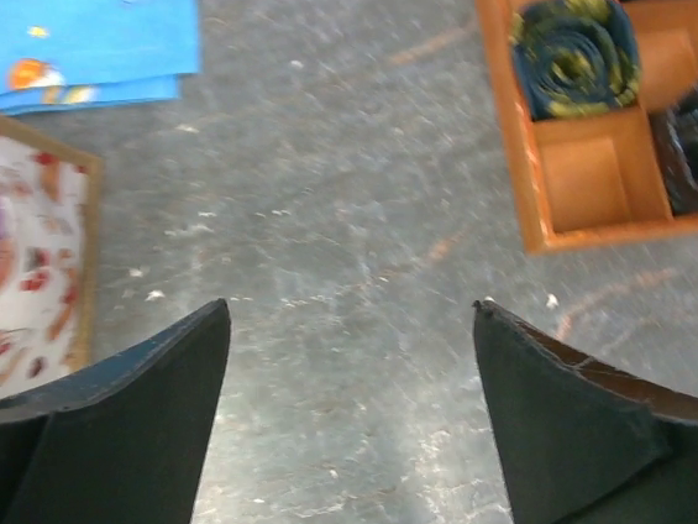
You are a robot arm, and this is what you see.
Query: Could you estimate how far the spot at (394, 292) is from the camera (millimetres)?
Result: 379
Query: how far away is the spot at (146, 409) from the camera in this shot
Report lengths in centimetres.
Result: 9.2
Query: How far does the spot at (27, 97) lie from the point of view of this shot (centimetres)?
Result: 41.0
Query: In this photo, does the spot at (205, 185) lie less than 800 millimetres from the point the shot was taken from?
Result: yes
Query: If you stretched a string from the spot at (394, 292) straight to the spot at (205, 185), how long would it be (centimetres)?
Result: 17.8
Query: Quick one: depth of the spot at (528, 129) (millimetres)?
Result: 344
